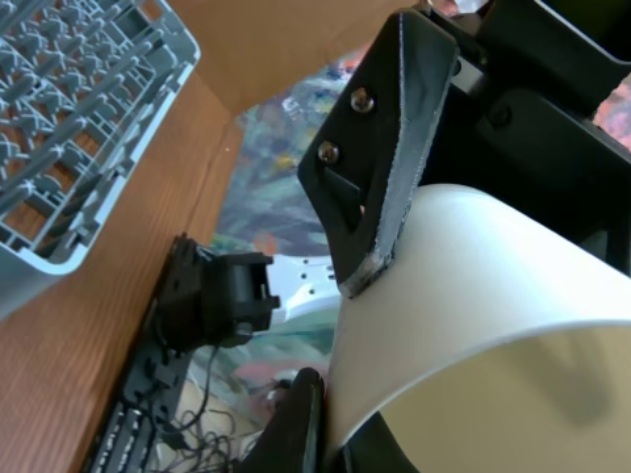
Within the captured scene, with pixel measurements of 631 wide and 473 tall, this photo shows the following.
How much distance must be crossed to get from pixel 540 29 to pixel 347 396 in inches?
5.16

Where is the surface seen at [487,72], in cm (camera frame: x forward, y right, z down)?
(14.0, 5.7, -5.5)

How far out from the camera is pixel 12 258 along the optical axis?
308 millimetres

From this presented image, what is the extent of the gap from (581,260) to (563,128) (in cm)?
7.4

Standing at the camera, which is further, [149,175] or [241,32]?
[241,32]

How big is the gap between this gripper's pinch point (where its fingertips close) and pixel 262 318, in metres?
0.332

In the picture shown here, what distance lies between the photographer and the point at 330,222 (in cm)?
11.6

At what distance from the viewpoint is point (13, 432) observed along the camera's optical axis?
0.350 m

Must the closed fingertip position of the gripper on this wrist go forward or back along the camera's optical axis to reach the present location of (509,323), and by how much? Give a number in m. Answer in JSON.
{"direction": "back", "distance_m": 0.031}

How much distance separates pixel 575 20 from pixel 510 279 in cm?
10.1

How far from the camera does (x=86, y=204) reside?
419 mm

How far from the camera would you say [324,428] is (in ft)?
0.243

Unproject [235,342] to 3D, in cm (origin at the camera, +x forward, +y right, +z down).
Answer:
(43.1, -7.9, 10.6)

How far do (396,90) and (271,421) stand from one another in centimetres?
8.3

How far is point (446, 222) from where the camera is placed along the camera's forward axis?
0.328ft

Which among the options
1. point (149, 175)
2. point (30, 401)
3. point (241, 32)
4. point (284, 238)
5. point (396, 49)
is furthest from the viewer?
point (284, 238)

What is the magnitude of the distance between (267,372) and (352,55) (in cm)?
114.8

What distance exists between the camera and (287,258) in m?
0.453

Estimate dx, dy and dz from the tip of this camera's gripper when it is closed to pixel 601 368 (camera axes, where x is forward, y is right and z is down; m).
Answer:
(0.013, 0.073, 0.001)

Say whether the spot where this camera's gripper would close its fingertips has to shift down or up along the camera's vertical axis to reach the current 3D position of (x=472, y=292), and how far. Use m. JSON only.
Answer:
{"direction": "up", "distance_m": 0.024}

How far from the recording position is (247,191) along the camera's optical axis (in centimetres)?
104.2

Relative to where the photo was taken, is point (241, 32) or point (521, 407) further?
point (241, 32)

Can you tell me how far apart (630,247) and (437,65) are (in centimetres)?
7.7

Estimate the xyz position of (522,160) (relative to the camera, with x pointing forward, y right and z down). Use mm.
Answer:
(147, 73, -27)

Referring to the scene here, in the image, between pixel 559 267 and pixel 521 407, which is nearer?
pixel 559 267

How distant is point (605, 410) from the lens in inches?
4.25

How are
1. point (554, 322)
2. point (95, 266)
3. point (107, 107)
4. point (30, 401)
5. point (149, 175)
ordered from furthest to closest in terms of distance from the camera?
point (149, 175) → point (107, 107) → point (95, 266) → point (30, 401) → point (554, 322)
